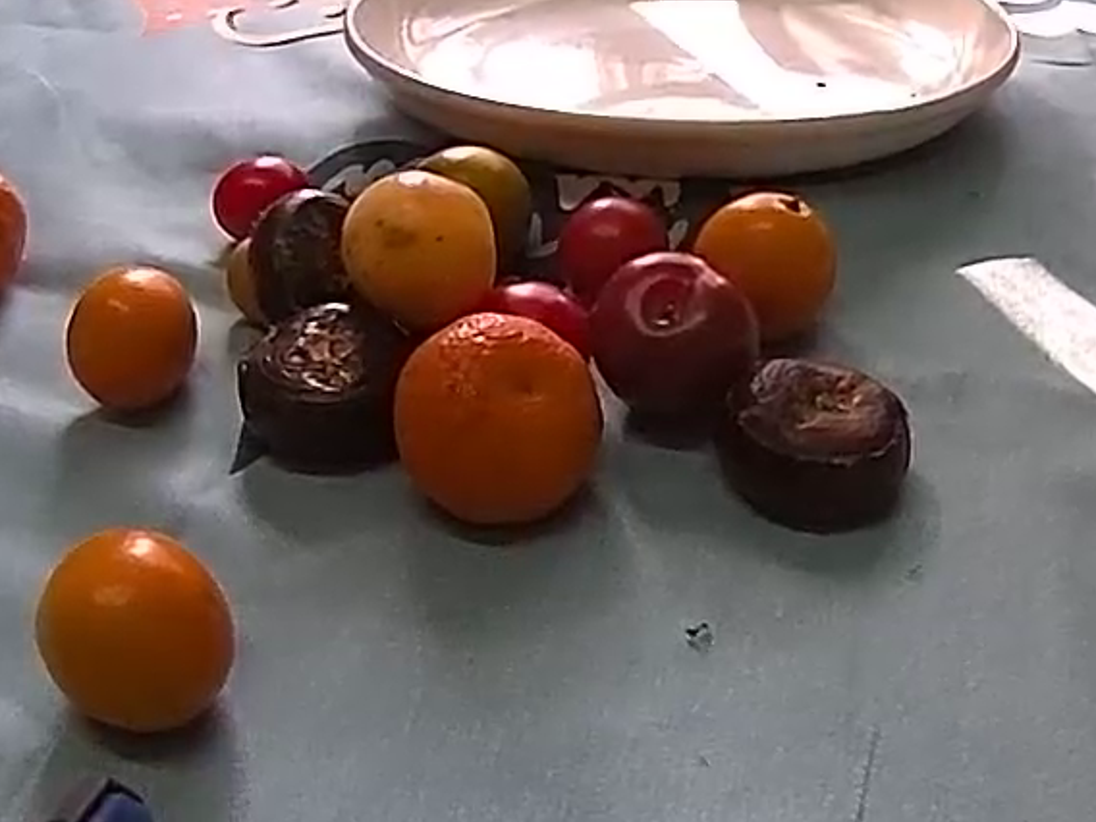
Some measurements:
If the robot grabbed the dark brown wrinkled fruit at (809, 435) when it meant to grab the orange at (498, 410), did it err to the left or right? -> Right.
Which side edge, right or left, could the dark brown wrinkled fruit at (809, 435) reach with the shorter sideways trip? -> Right.
